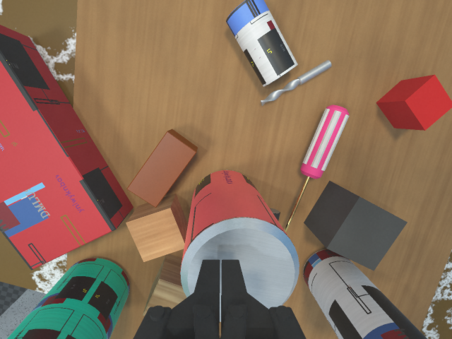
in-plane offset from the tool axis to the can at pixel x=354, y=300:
Right 10.6 centimeters; down 8.2 centimeters
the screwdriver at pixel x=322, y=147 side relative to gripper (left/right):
Right
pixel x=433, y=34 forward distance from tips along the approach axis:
17.3 centimeters
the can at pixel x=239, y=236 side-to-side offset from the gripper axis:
Right 1.0 centimeters
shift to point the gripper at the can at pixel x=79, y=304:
Left 11.1 centimeters; down 8.0 centimeters
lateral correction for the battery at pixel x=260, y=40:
Right
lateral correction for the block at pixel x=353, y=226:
Right
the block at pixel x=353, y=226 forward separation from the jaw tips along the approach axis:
9.2 centimeters
